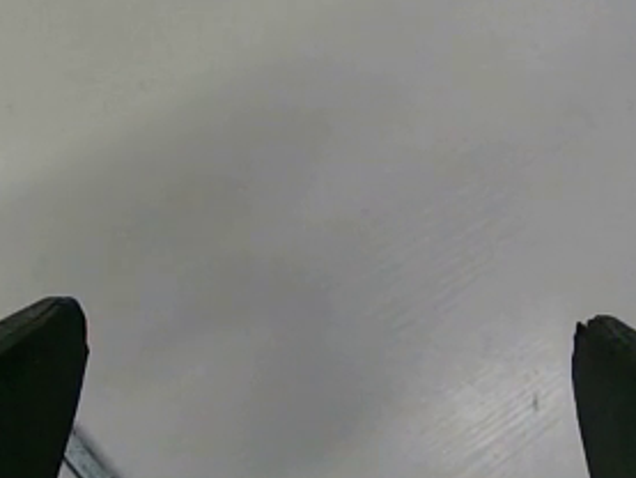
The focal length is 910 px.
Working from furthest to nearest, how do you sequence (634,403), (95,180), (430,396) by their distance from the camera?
(430,396) > (95,180) > (634,403)

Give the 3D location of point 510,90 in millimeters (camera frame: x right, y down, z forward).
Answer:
(83, -64, 384)

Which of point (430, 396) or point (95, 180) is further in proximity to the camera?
point (430, 396)

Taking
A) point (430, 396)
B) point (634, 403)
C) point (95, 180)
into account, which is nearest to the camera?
point (634, 403)

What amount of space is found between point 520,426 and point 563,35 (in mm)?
172

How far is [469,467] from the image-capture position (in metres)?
0.37

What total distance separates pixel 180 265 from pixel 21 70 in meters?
0.09

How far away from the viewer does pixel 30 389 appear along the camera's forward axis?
0.13 metres

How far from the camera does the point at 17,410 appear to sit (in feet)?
0.41

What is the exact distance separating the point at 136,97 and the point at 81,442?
0.12 metres

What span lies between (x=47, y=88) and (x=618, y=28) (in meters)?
0.25

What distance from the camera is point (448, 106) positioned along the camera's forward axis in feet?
1.23

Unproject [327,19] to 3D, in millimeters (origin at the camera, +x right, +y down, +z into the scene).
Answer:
(4, -87, 359)

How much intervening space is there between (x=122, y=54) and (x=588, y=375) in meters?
0.24

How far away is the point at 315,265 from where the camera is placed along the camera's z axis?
354mm

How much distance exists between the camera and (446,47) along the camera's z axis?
375mm

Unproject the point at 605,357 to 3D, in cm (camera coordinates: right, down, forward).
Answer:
(4.1, 1.7, 12.8)

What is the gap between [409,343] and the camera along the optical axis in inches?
14.41

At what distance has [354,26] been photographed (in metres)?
0.36

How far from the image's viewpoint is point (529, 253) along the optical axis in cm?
38.5

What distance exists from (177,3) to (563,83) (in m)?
0.17

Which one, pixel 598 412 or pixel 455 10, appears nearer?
pixel 598 412

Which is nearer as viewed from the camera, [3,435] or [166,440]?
[3,435]
